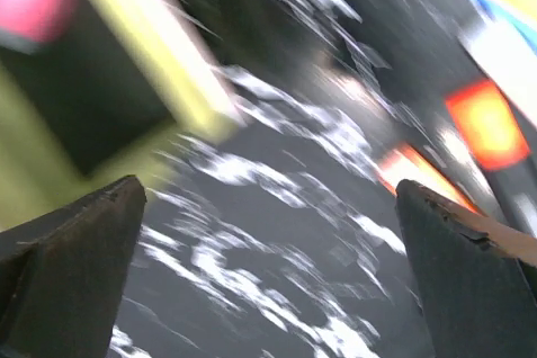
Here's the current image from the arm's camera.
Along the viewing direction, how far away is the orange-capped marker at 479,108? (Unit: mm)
227 mm

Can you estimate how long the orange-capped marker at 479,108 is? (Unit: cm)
4.7 cm

